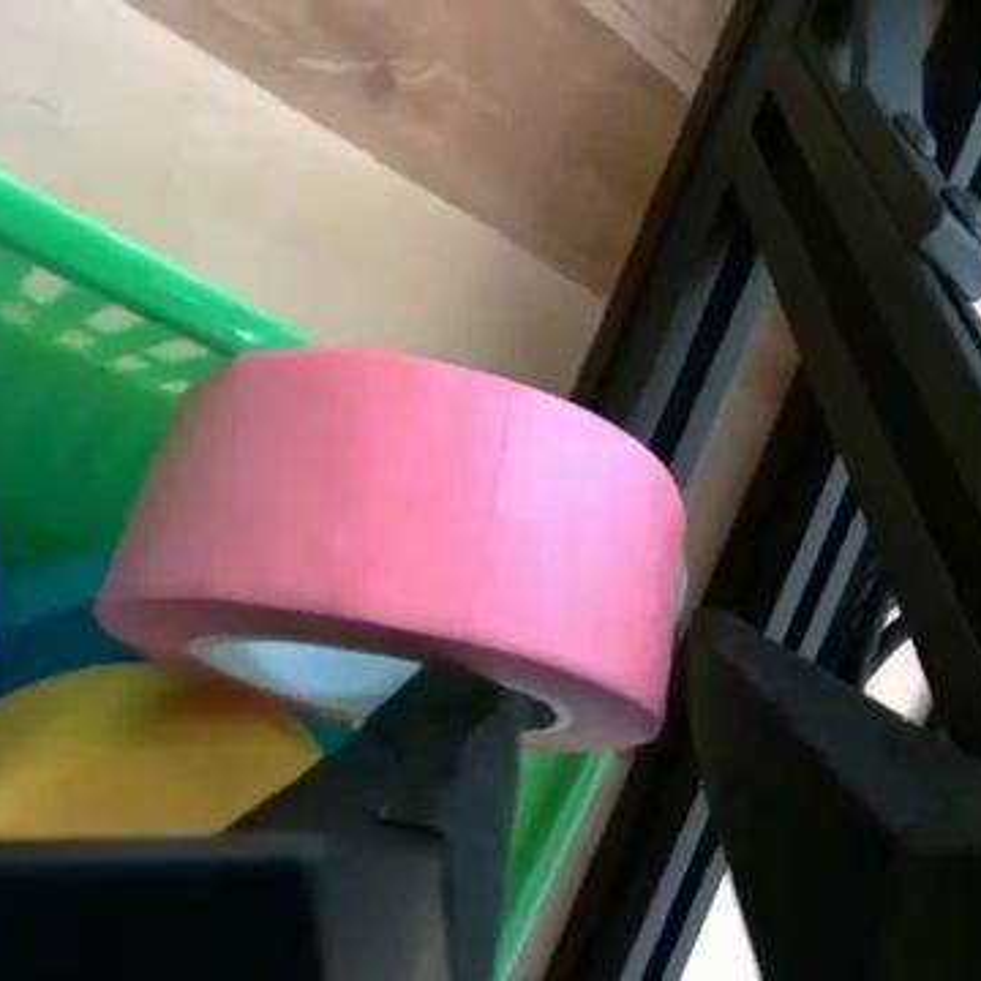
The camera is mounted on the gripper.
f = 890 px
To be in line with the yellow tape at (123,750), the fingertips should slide 5.5cm to the left.
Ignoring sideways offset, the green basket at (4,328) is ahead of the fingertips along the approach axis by 2.1cm.
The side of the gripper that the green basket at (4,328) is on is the left.
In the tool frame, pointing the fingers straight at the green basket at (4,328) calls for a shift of 8.0cm to the left and 3.6cm up.
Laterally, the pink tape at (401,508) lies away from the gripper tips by 2.1cm to the left.
